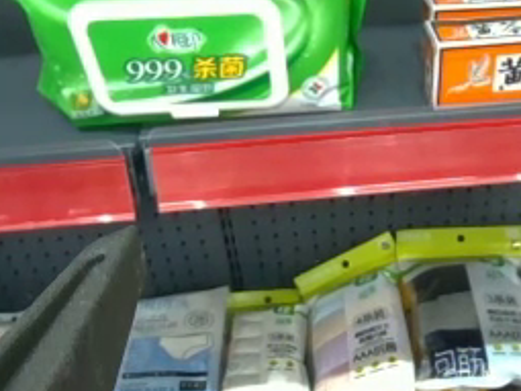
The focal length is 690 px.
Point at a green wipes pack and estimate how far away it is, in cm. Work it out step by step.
Pixel: (186, 19)
Edges: (31, 28), (361, 6)
Size in the image = √((361 − 31)² + (28 − 6)²) = 331 px
Actual size ≈ 18.4 cm
Depth = focal length × actual size ÷ size in the image = 690 × 18.4 ÷ 331 = 38.4 cm
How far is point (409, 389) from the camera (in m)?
0.692
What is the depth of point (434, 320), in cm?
73.6
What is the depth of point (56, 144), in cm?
42.1
